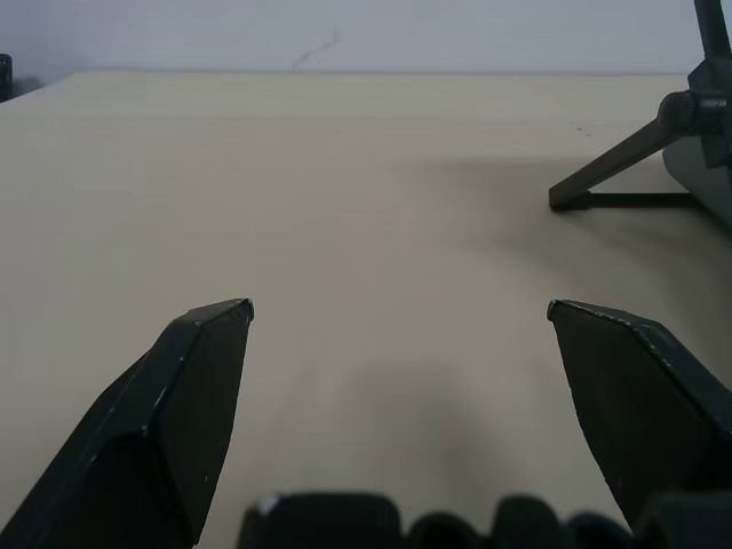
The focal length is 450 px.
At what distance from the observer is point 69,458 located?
0.056 m

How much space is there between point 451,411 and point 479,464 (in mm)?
19

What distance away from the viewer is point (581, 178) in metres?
0.205

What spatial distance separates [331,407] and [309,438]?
1.2cm

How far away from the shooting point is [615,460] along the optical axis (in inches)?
2.99

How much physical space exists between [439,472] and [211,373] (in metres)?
0.068

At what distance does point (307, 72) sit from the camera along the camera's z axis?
0.567 meters

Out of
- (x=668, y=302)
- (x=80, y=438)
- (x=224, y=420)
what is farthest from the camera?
(x=668, y=302)

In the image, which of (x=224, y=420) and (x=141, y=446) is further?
(x=224, y=420)

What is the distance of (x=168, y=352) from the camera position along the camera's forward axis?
69mm

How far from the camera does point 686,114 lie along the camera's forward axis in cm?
12.8

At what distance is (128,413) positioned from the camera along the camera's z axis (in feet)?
0.197

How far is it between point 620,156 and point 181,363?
0.596 ft

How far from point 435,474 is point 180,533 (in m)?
0.067

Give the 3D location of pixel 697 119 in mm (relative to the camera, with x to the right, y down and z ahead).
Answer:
(96, -47, 127)

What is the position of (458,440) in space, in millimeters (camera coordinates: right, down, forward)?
(26, 44, 122)

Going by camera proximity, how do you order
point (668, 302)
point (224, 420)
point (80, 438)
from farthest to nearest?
point (668, 302) > point (224, 420) > point (80, 438)

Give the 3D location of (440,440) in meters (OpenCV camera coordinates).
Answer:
(0.021, 0.044, 0.122)

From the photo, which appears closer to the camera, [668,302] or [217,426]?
[217,426]

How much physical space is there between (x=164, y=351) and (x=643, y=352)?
0.247 feet

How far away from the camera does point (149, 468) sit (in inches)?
2.40

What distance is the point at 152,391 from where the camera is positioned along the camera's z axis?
6.3 cm
